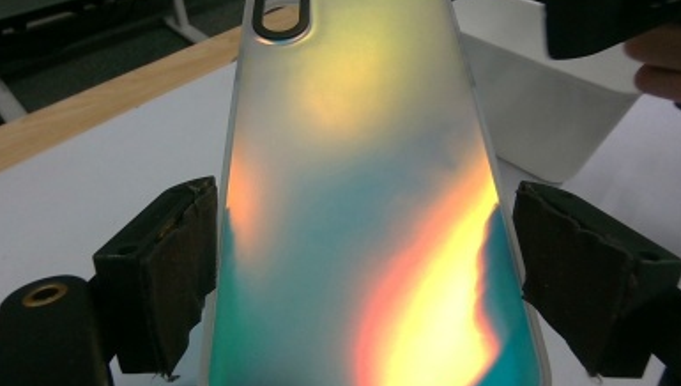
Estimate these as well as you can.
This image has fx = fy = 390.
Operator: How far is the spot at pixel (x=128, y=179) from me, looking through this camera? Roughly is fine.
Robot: 0.30 m
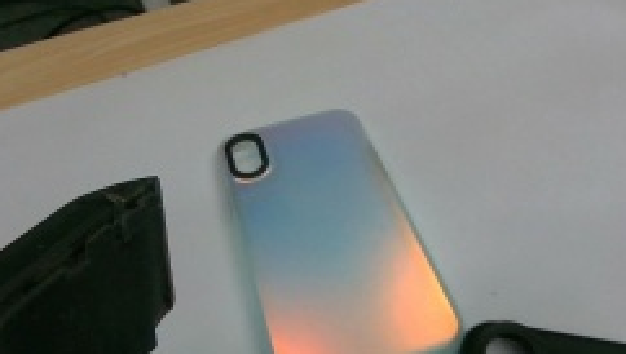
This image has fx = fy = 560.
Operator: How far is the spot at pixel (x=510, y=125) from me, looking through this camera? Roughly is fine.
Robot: 0.30 m
